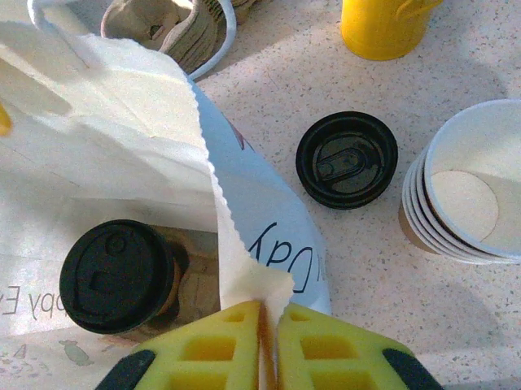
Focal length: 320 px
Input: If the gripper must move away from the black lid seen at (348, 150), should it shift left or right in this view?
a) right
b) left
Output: b)
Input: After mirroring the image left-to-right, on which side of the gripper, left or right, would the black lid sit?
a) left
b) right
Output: a)
